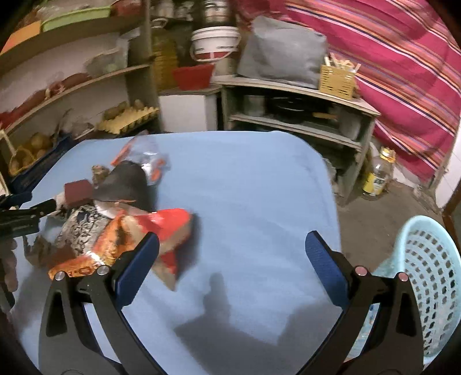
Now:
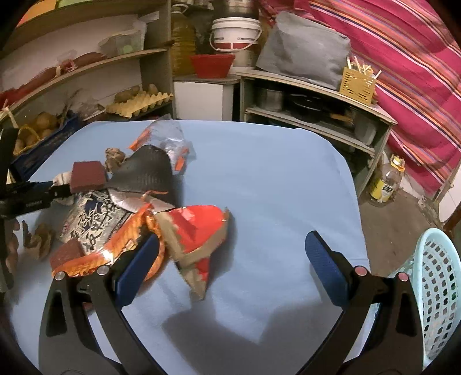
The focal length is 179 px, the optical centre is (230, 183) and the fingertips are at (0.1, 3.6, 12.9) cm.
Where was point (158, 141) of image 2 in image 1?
[135, 156]
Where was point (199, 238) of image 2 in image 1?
[160, 235]
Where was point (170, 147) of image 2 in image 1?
[146, 161]
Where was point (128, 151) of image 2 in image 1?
[111, 167]
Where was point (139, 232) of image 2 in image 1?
[118, 235]
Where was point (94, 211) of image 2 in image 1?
[84, 220]
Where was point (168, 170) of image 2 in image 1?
[144, 181]
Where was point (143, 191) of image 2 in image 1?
[117, 200]
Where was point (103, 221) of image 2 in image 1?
[91, 228]
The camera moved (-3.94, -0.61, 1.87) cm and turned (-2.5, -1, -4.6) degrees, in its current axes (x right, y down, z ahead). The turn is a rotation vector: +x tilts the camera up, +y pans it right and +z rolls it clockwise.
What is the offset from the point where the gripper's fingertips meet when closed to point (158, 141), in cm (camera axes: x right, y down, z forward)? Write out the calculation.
Match in image 1: (135, 156)
Lens distortion: too large to triangulate
Depth by eye ≈ 23.6 cm
Right of the camera ≈ -10.3 cm
Down from the camera ≈ -6.1 cm
Offset = (right, down, depth) - fingertips = (-10.3, -6.1, 23.6) - (0.1, 3.6, 12.9) = (-10.4, -9.7, 10.7) cm
Between the fingers? no
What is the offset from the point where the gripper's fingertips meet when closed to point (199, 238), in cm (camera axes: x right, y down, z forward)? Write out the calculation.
Match in image 1: (160, 235)
Lens distortion: too large to triangulate
Depth by eye ≈ 12.9 cm
Right of the camera ≈ -2.3 cm
Down from the camera ≈ 4.1 cm
Offset = (right, down, depth) - fingertips = (-2.3, 4.1, 12.9) - (0.1, 3.6, 12.9) = (-2.4, 0.5, 0.0) cm
Between the fingers? maybe
